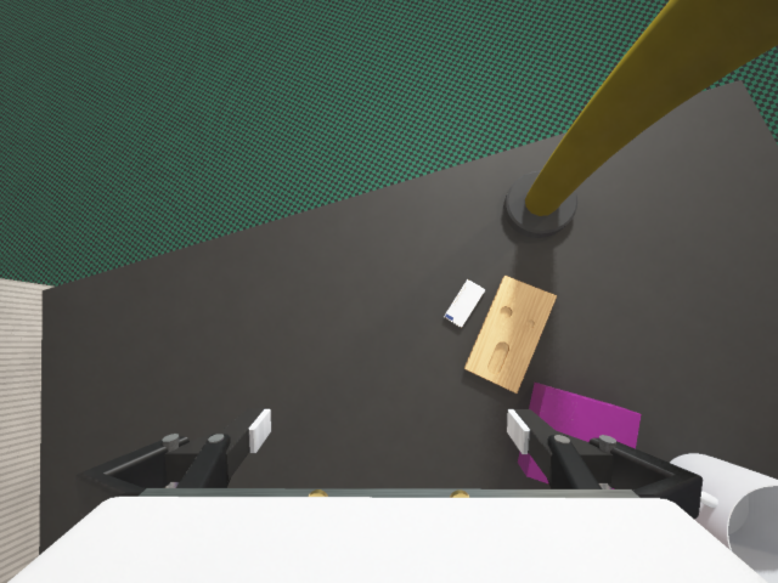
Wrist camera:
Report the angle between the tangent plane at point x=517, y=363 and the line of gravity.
90 degrees
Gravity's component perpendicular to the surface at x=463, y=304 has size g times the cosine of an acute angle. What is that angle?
0 degrees
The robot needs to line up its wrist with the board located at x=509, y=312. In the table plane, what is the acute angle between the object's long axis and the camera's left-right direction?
65 degrees
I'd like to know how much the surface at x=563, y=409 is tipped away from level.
0 degrees
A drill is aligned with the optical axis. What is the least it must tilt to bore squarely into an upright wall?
76 degrees
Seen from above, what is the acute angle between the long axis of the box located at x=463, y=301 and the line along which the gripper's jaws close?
57 degrees
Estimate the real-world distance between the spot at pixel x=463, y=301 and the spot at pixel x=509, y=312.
6 cm
